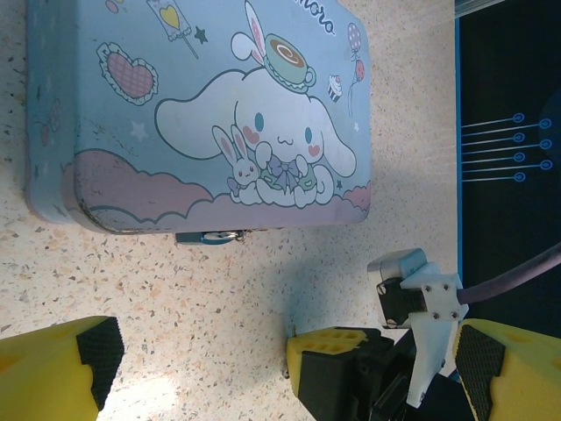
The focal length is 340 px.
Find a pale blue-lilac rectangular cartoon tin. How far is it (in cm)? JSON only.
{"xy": [193, 105], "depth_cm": 12.4}
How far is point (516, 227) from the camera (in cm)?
62.5
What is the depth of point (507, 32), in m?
0.652
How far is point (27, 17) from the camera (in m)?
0.148
